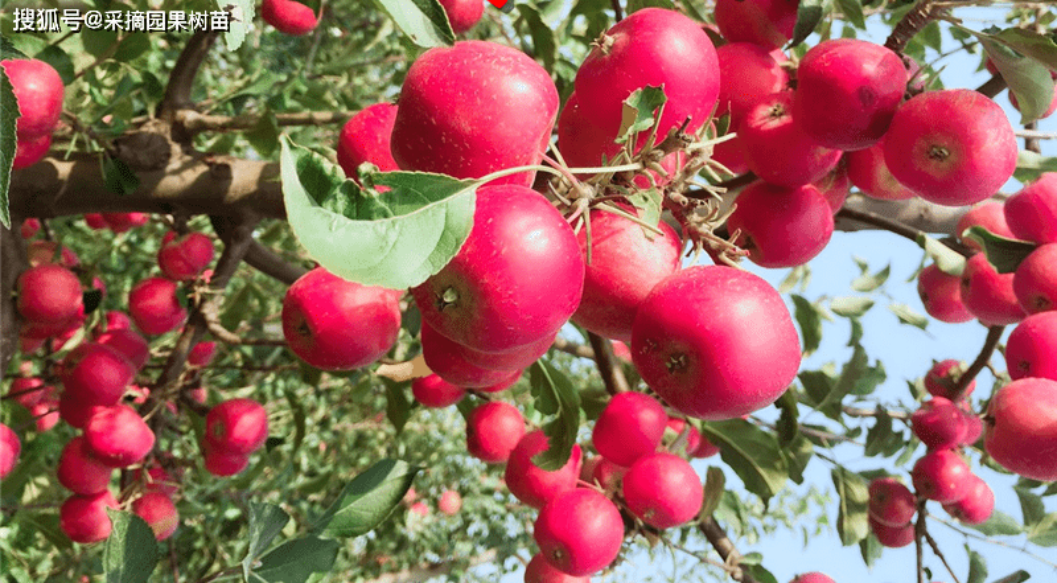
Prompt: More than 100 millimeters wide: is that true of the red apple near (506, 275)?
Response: nope

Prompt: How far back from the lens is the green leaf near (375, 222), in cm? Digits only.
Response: 31.4

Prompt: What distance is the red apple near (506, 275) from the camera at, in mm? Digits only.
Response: 347

